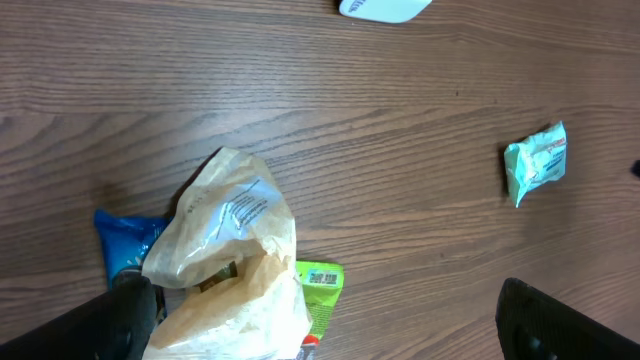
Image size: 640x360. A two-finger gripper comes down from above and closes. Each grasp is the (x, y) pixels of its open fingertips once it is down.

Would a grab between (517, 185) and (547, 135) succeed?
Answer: No

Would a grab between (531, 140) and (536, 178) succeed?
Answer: No

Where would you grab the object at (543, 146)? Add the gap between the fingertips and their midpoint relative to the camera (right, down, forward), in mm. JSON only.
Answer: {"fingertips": [[527, 128], [537, 189]], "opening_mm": 90, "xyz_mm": [295, -30, 450]}

